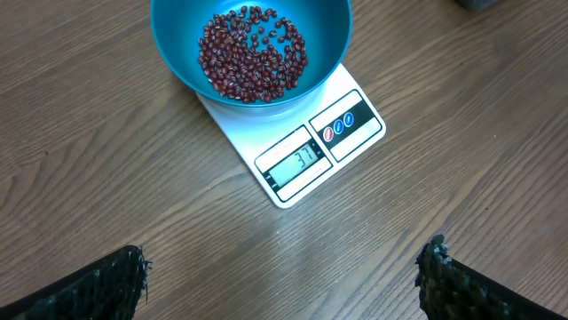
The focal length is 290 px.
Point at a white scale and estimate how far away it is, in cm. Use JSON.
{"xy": [296, 139], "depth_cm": 30.6}
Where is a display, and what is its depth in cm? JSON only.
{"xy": [298, 161], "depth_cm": 30.5}
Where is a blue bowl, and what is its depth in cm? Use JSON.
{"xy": [322, 17], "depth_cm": 28.2}
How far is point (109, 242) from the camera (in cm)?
29.2
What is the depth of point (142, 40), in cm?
33.5
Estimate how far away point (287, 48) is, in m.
0.298
